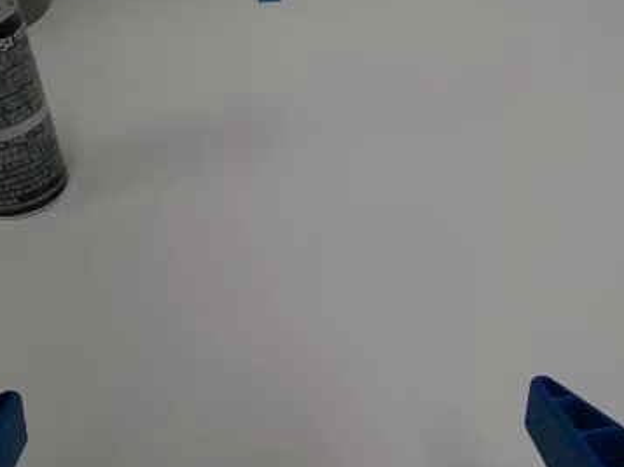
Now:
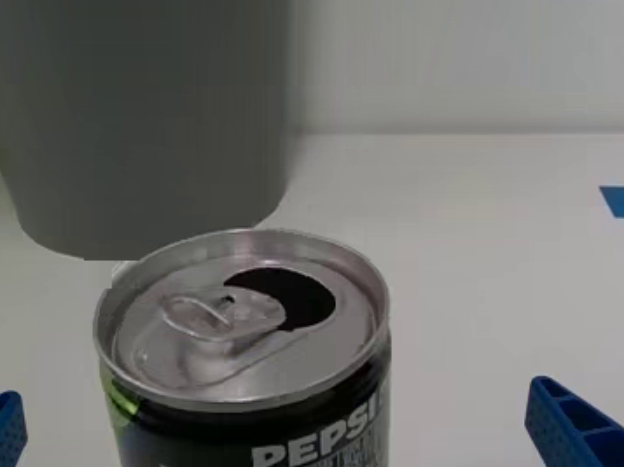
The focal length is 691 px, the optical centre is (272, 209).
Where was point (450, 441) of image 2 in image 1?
[119, 114]
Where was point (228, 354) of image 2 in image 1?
out of view
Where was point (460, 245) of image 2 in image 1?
[155, 26]
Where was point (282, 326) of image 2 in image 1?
out of view
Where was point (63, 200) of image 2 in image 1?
out of view
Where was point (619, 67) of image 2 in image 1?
out of view
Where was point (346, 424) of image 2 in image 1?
out of view
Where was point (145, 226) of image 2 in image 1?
out of view
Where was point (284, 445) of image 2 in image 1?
out of view
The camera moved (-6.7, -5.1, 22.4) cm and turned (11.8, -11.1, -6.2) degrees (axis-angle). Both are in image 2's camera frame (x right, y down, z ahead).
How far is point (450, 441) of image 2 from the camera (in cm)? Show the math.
Same point in image 1: (119, 114)
Lens distortion: small
With the camera's turn undone = (119, 114) rotated by (-11.8, 11.1, 6.2) degrees = (259, 249)
Shift in y = 249 − 441 = -192 px
Pixels from centre = 249 − 209 = 40 px
Depth = (focal length × move down − pixels from centre × move ahead) ÷ shift = (691 × (-5.1) − 40 × 22.4) ÷ (-192) = (-3524.1 − 896) ÷ (-192) = -4420.1 ÷ (-192) = 23.0 cm
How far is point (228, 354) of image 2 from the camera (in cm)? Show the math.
Same point in image 1: out of view, so can't triangulate
Estimated depth ≈ 11.1 cm
